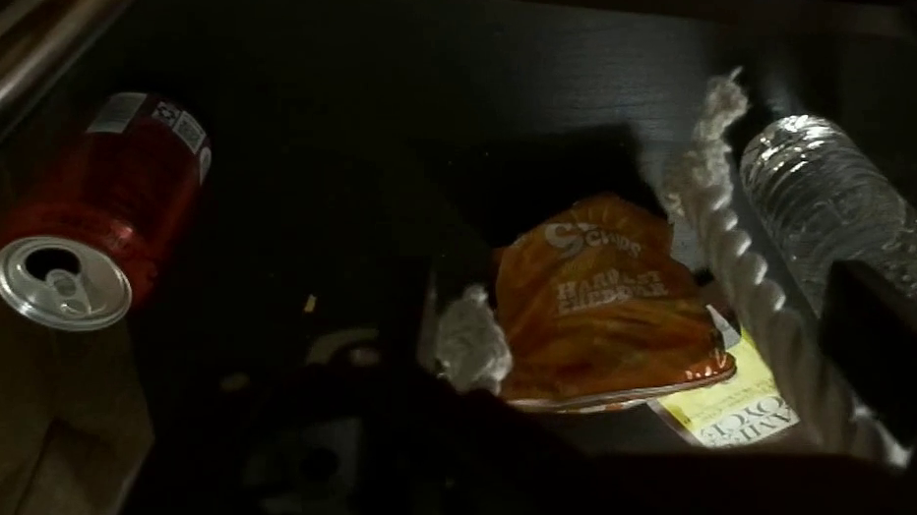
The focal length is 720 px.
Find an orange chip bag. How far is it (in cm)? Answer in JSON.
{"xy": [604, 310], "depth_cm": 37.8}
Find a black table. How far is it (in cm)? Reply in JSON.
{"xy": [369, 102], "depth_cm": 39.7}
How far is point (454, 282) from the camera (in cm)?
47.4
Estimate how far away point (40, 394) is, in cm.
63.3
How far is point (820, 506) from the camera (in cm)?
8.6
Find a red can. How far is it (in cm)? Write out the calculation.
Location: (123, 200)
Edge pixels: (24, 316), (195, 119)
Span in pixels = √((195 − 24)² + (316 − 119)²) = 261 px
True span ≈ 12.4 cm
Distance from the camera = focal length × true span ÷ span in pixels = 720 × 12.4 ÷ 261 = 34.2 cm
